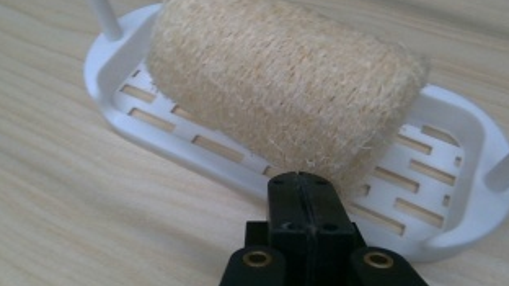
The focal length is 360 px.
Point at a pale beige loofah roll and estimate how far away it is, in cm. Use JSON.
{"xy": [327, 77], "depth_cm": 9.5}
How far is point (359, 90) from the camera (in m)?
0.093
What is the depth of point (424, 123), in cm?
14.1
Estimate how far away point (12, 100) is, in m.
0.155
